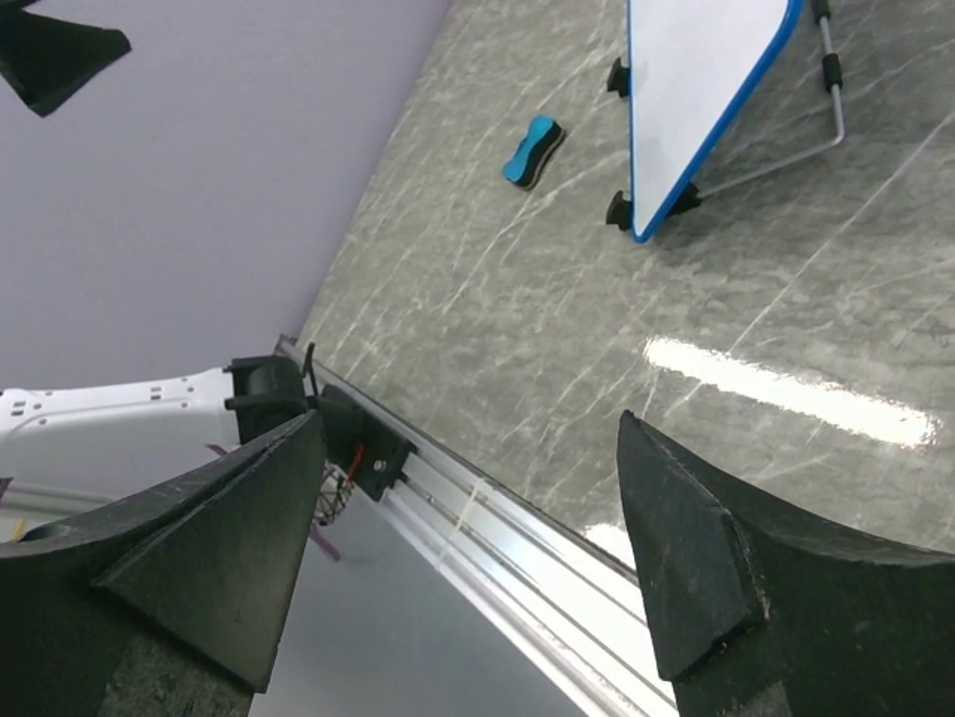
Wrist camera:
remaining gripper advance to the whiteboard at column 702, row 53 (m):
0.300
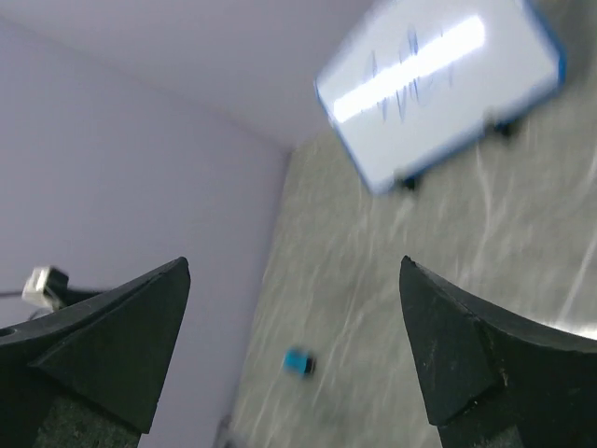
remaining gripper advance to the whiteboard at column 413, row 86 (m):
0.373
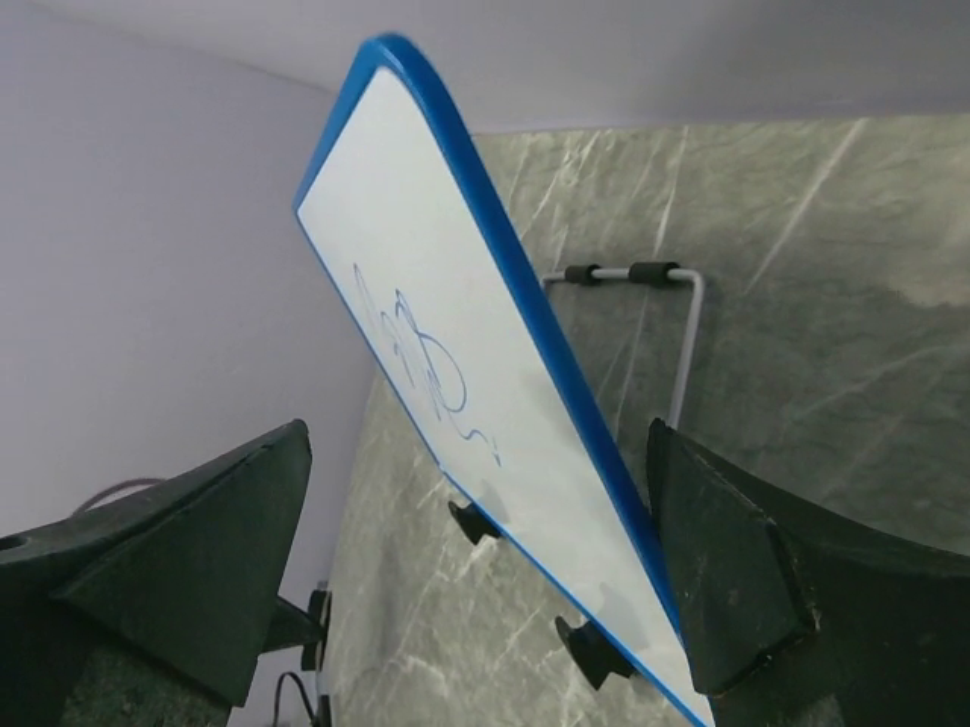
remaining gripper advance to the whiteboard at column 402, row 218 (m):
0.050
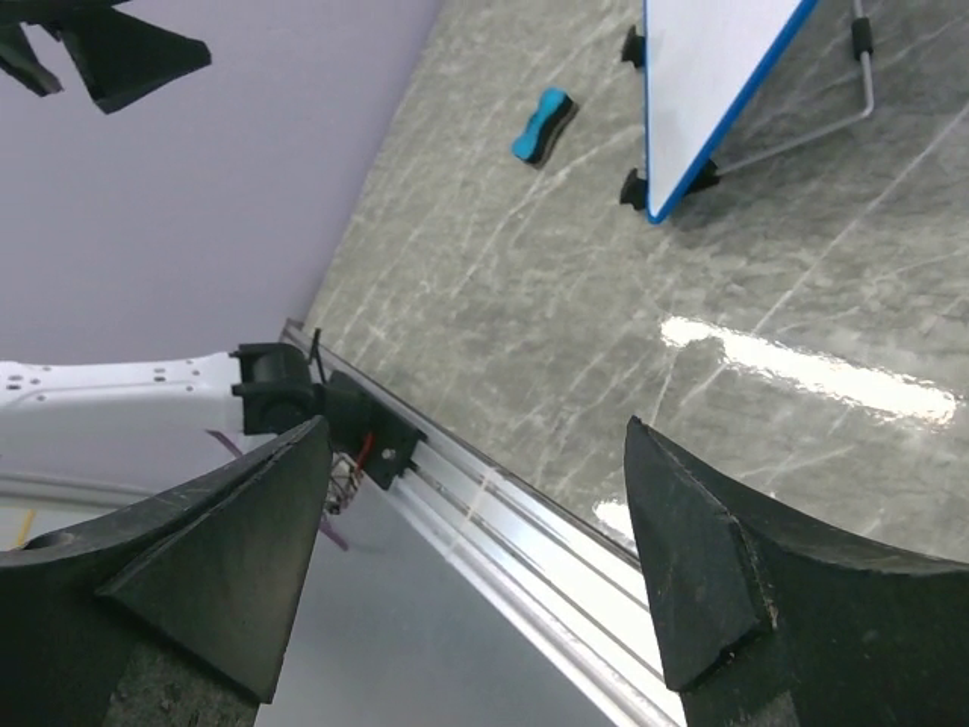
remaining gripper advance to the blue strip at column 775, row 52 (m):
0.210
